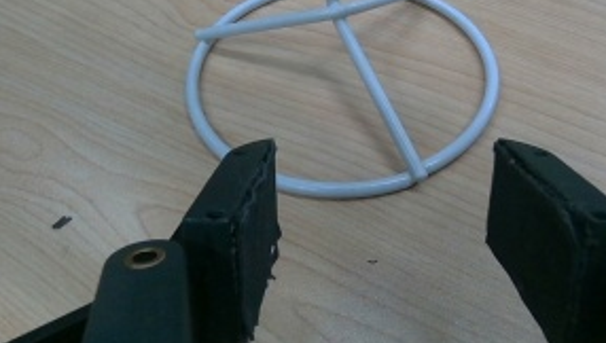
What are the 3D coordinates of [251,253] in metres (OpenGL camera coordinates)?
(-0.009, -0.014, -0.079)

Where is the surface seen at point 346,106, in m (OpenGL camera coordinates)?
(0.018, 0.027, -0.191)

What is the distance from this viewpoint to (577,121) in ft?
0.578

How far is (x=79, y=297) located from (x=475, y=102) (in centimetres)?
16.1

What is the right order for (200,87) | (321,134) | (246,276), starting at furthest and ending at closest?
(200,87) → (321,134) → (246,276)

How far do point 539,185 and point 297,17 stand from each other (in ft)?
0.445

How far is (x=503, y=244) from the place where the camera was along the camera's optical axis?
95mm

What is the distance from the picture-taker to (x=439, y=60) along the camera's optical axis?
0.665 ft

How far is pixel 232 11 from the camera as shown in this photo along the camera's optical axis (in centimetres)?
22.8

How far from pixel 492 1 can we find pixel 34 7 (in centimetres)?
24.0

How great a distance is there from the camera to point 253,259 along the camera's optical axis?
3.17 inches

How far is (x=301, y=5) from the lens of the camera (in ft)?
0.765

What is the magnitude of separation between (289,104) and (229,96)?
0.087ft

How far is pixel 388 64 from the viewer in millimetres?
203

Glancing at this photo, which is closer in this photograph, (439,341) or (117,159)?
(439,341)

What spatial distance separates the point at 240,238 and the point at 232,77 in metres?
0.145

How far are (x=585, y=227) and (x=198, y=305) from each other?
0.061 metres

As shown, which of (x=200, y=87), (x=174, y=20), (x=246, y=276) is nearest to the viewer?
(x=246, y=276)

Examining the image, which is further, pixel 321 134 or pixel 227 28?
pixel 227 28

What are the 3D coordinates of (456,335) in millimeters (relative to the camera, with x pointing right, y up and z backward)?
(45, -48, -135)

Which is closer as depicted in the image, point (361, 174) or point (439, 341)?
point (439, 341)

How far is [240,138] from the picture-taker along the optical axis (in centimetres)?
18.6

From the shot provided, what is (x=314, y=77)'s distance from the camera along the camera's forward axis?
20.2 cm
